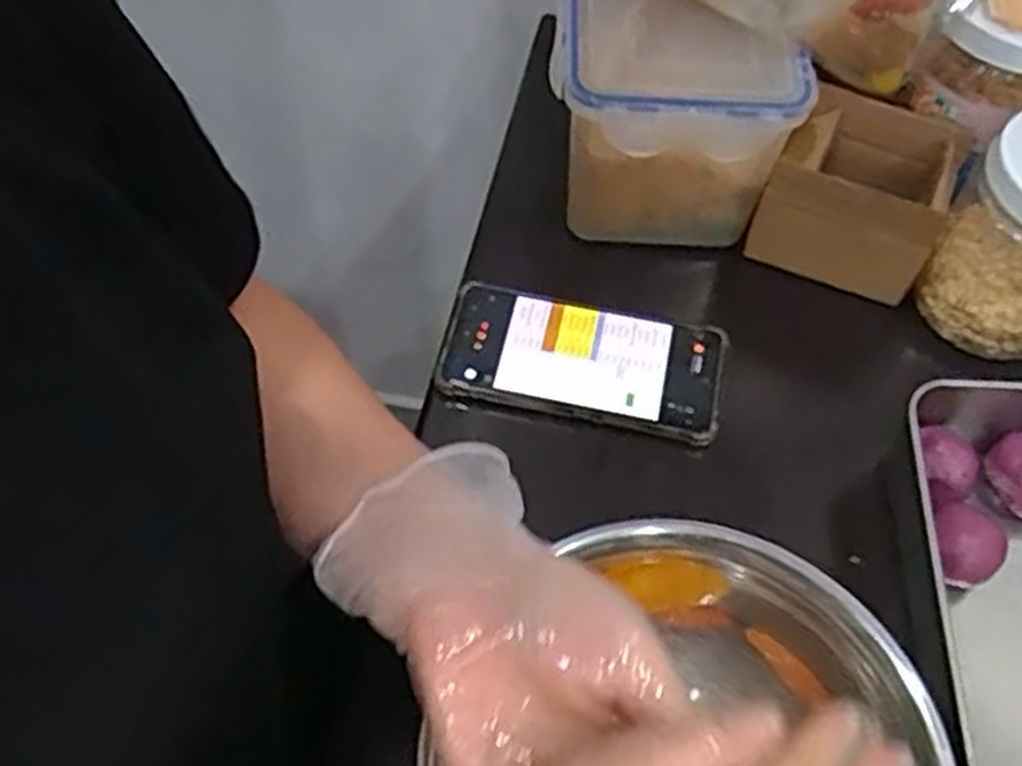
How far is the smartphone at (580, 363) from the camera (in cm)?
55.8
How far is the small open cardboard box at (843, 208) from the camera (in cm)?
56.8
